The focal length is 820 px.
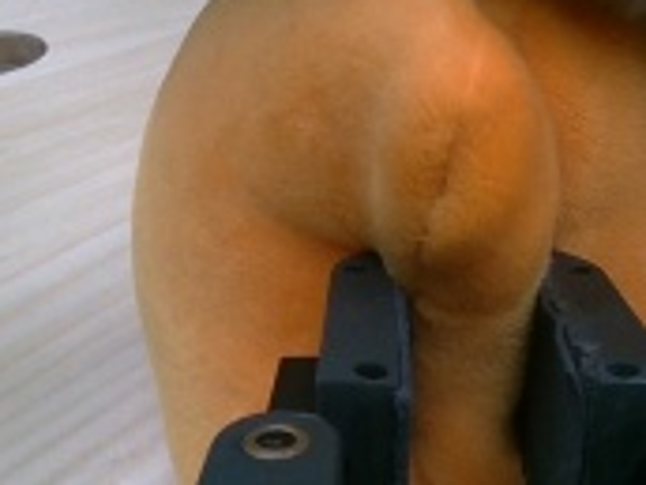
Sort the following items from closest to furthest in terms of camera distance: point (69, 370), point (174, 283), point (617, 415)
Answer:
point (617, 415) < point (174, 283) < point (69, 370)

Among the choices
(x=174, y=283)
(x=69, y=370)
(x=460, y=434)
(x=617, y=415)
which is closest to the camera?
(x=617, y=415)

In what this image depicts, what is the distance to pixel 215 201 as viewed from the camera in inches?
4.06

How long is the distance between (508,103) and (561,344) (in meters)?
0.025

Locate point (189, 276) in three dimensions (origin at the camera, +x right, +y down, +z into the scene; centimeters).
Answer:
(-1.7, 0.5, 11.1)

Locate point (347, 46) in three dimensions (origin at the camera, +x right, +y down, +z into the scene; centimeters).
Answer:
(0.3, -2.1, 8.8)

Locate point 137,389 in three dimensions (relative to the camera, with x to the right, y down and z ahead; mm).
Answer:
(-41, 33, 186)

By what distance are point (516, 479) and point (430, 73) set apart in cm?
4.8

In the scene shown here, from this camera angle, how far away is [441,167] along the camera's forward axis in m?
0.083

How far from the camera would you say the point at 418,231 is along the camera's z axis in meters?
0.086

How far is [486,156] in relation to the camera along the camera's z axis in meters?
0.082

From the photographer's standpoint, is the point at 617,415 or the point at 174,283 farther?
the point at 174,283

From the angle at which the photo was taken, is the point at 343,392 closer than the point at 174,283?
Yes

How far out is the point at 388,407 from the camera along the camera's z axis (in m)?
0.073

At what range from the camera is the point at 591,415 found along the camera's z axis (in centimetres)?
7.2

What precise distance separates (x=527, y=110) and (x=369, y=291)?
0.085ft

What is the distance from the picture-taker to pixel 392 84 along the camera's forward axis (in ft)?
0.278

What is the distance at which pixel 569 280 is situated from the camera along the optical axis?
91 millimetres

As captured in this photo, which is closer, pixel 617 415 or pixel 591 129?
pixel 617 415

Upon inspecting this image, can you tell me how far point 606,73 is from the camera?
10.6 cm

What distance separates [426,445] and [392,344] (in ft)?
0.065

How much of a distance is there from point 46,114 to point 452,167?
24.9 cm
